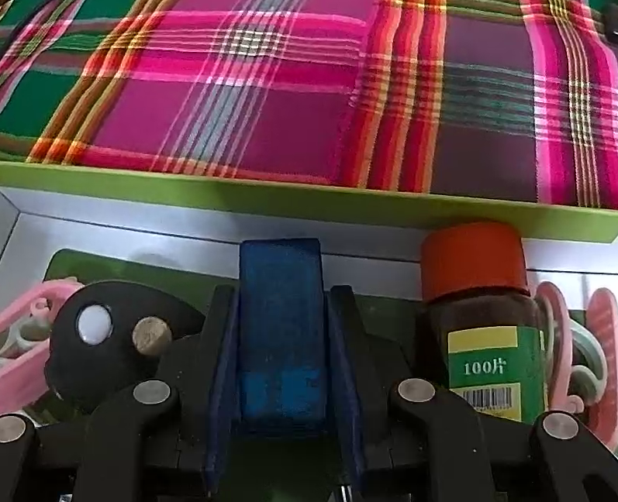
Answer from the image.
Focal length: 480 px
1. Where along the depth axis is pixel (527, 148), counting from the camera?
15.0 cm
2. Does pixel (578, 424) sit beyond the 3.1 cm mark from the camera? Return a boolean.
true
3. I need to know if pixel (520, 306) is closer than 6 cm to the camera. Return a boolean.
false
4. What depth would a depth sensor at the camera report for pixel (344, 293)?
11.5 cm
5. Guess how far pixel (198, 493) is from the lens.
7.1 cm
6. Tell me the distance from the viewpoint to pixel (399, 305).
13.1 cm
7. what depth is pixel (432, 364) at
10.3 cm
